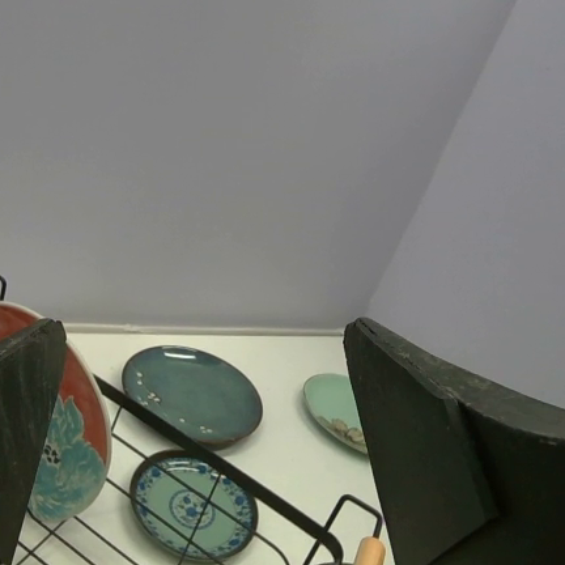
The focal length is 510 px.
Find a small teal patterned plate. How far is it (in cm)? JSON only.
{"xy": [161, 519], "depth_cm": 49.8}
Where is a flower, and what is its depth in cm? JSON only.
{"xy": [71, 470], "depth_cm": 43.3}
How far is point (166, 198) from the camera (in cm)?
80.7
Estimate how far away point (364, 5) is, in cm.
78.2
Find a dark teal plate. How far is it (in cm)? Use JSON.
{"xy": [192, 389], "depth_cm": 76.8}
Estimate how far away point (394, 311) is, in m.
1.101
